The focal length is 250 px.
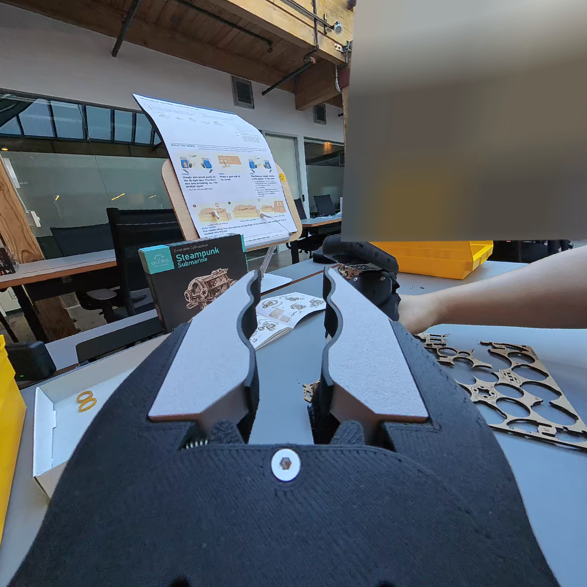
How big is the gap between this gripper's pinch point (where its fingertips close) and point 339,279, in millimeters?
40

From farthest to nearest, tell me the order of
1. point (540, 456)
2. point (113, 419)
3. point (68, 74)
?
point (68, 74), point (540, 456), point (113, 419)

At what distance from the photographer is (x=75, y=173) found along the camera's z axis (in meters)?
3.25

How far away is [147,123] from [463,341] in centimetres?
480.6

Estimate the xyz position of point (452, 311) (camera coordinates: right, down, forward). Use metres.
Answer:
(0.211, 0.025, 0.328)

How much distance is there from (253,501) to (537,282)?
0.39 metres

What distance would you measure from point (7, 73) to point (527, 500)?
464.0cm

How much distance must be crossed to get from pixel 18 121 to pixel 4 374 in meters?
4.40

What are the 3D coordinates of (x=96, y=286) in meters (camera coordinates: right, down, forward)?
(-1.183, -0.045, 1.481)

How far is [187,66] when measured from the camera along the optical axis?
3.71 m

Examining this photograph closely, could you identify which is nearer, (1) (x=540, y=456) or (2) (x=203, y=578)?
(2) (x=203, y=578)

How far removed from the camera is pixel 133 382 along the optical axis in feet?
0.23

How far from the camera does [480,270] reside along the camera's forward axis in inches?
26.07

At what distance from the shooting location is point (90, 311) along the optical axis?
108.85 inches

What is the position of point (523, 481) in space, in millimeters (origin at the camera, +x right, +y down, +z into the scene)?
(178, 145, 191)

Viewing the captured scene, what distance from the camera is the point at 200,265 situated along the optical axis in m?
0.47

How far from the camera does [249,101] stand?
14.719ft

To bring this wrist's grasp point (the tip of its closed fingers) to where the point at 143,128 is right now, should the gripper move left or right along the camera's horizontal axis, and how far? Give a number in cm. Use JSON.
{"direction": "left", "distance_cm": 221.7}

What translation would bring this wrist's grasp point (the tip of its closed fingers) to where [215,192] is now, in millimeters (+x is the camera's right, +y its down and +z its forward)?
(-184, -224, 428)

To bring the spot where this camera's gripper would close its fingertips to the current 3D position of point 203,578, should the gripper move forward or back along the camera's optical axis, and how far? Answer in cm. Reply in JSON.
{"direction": "back", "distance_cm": 11.5}

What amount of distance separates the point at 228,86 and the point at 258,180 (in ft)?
15.97

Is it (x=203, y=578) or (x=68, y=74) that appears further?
(x=68, y=74)

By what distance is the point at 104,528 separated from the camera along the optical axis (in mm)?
42

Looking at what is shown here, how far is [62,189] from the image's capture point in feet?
10.45

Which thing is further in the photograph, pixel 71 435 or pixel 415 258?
pixel 415 258

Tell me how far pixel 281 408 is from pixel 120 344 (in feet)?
1.22

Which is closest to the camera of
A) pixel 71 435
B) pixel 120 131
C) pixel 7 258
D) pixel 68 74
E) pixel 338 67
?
pixel 71 435
